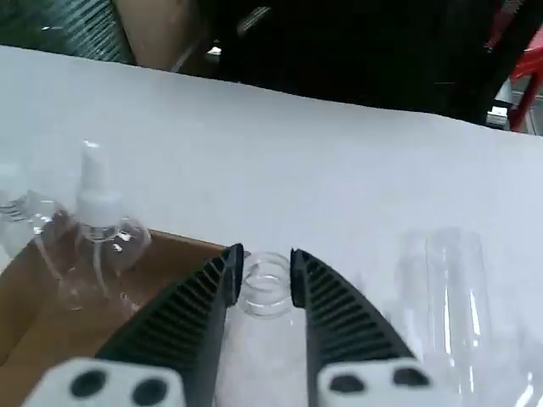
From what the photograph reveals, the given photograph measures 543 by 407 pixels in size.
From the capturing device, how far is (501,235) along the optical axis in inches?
12.80

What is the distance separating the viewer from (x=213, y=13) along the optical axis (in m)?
0.51

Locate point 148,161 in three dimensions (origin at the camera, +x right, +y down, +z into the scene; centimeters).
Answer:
(-12.1, -3.8, 39.4)

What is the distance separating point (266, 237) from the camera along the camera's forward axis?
0.33 m

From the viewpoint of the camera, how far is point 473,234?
0.33 metres

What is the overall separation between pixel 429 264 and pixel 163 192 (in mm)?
243

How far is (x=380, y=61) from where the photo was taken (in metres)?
0.46

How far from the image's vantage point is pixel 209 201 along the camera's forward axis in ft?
1.18

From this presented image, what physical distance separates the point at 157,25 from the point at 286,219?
911 millimetres

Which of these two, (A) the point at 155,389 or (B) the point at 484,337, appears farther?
(B) the point at 484,337

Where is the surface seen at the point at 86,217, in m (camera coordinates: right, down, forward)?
(-0.095, 0.010, 0.204)

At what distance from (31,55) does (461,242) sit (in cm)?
57.8

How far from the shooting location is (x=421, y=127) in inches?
16.19

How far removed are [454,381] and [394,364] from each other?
0.22 metres

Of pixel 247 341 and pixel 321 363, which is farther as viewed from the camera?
pixel 247 341

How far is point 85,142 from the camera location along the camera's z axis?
41.6cm

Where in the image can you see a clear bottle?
[267,289]

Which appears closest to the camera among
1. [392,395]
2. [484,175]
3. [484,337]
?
[392,395]
